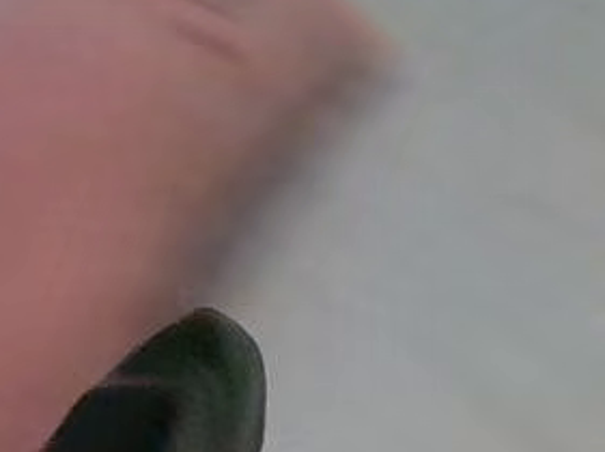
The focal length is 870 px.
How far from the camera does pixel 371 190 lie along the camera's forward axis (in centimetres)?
42.1

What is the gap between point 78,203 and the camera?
27.2 cm

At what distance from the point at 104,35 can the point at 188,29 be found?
0.034 metres

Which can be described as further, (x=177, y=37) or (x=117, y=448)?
(x=177, y=37)

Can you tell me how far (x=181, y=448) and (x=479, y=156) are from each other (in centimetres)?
37.8

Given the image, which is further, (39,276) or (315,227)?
(315,227)

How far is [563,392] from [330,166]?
19.1 centimetres

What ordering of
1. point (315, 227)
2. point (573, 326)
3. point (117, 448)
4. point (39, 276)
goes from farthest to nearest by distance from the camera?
point (315, 227) → point (573, 326) → point (39, 276) → point (117, 448)

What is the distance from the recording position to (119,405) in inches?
3.08

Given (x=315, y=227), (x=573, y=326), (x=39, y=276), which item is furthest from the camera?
(x=315, y=227)

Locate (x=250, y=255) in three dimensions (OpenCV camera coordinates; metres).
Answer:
(-0.021, 0.014, 0.392)

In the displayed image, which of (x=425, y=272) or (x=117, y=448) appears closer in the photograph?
(x=117, y=448)

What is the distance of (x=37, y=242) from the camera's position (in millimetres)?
258

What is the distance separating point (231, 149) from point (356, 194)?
0.109 meters

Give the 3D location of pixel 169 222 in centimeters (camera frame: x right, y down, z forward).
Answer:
(-4.1, 0.0, 28.8)

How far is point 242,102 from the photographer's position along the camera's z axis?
341 mm

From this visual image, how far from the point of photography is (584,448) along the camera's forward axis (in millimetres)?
272

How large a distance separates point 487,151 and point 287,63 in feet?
0.397

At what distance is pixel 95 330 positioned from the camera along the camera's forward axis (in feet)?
0.830

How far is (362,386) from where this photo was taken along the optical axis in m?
0.313

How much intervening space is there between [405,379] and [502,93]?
23.5 cm

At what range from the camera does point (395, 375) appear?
0.315m

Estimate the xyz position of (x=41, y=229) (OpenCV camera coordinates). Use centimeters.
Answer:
(-7.2, 0.2, 26.2)
